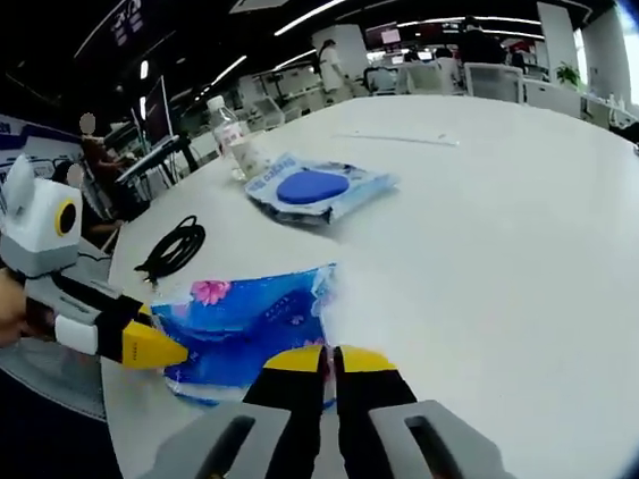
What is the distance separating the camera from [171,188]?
0.678 meters

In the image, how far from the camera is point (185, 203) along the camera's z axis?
47.3 cm

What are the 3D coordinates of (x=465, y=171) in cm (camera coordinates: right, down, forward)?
(18.1, -8.5, 25.0)

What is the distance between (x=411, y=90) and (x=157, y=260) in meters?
2.968

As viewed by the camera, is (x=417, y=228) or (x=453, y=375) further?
(x=417, y=228)

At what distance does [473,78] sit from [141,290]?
6.605 ft

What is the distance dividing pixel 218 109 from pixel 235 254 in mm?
311

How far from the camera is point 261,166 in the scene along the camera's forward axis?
0.380 m

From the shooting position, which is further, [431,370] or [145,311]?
[145,311]

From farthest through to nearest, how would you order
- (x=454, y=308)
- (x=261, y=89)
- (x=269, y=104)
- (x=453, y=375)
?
(x=261, y=89), (x=269, y=104), (x=454, y=308), (x=453, y=375)

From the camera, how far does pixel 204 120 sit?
4.681 metres

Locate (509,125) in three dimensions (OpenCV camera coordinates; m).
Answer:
(0.412, -0.252, 0.356)

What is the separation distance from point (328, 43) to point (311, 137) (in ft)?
11.286

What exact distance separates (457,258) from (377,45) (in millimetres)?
3828

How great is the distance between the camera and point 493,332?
10.8 cm

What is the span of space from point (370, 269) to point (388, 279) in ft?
0.059

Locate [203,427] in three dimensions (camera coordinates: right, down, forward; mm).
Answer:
(-34, 54, 47)

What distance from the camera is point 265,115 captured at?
10.549ft

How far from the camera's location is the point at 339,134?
20.45 inches

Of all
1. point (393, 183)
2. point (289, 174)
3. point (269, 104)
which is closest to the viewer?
point (393, 183)

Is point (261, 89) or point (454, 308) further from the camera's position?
point (261, 89)

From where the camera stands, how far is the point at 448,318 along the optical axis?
0.417 ft

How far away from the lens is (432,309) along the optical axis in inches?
5.35
